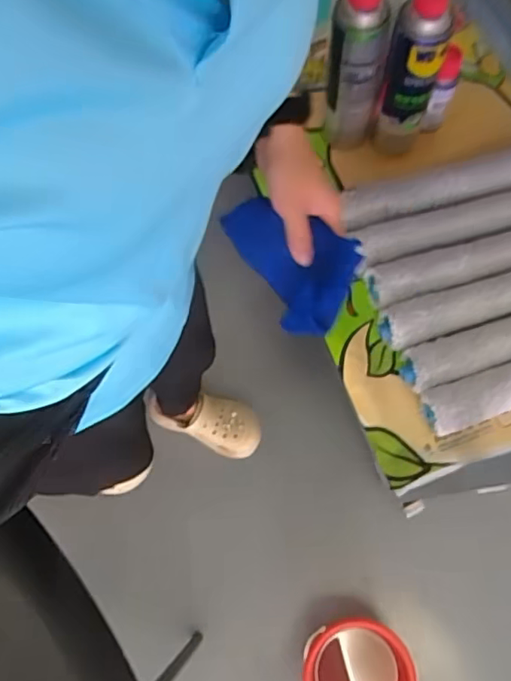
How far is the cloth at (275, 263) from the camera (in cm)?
50.3
